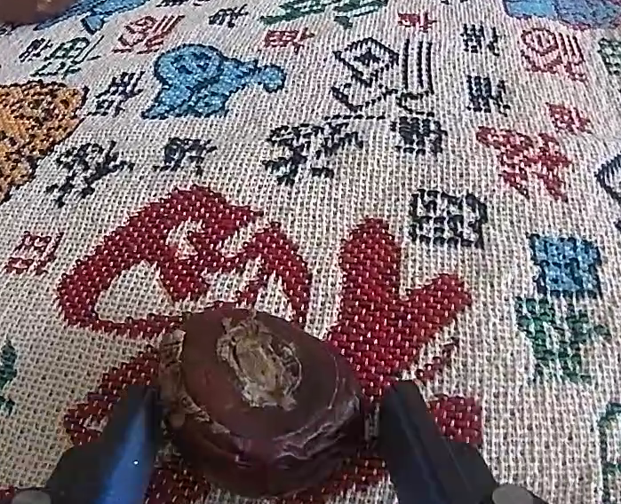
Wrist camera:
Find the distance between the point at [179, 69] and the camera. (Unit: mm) Maybe 224 mm.
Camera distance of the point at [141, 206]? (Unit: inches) About 6.7 in.
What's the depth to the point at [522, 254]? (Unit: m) It's roughly 0.152 m from the lens.
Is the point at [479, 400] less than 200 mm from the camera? Yes
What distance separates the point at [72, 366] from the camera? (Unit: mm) Its depth is about 136 mm.
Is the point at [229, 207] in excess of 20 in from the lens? No
